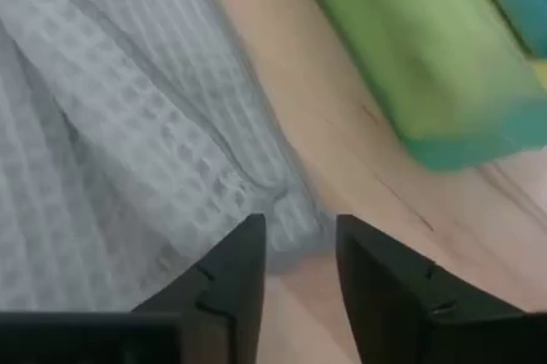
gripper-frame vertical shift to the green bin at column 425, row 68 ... 32 mm up.
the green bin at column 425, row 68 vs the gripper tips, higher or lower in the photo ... Higher.
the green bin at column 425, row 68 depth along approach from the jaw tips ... 69 mm.
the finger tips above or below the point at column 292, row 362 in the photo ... Above.
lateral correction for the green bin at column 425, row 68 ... 54 mm to the right.
